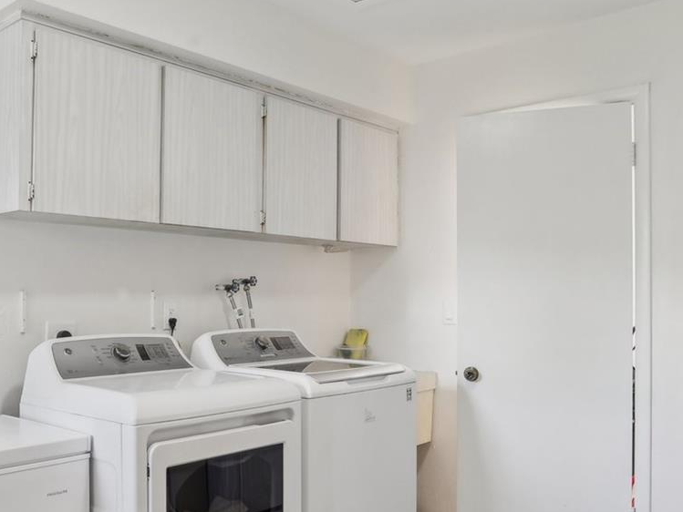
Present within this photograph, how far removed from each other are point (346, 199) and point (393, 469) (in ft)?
4.43

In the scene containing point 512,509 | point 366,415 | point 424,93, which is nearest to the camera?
point 366,415

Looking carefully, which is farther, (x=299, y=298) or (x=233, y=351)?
(x=299, y=298)

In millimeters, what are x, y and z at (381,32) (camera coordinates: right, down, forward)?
(171, -1035, 3555)

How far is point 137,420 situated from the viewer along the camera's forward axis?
200cm

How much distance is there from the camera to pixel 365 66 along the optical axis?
3717 millimetres

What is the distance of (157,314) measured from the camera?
305 cm

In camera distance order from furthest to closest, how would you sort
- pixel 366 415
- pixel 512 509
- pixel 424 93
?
pixel 424 93 → pixel 512 509 → pixel 366 415

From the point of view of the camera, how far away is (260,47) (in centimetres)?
310

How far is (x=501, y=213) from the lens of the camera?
139 inches

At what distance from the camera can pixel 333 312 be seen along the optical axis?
405 cm

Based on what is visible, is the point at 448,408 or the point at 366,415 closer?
the point at 366,415

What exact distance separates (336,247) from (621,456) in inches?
66.6

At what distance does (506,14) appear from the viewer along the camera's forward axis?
340 cm

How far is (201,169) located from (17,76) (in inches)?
30.8

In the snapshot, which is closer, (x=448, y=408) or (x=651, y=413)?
(x=651, y=413)

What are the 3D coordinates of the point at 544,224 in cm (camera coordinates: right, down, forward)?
(90, -13, 344)

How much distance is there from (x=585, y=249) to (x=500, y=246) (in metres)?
0.37

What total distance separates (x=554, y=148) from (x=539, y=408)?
46.1 inches

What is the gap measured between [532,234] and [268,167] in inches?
49.0

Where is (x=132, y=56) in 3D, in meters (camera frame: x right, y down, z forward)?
(-0.76, -0.72, 2.64)

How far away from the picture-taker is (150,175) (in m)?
2.68

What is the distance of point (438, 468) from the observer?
12.5ft
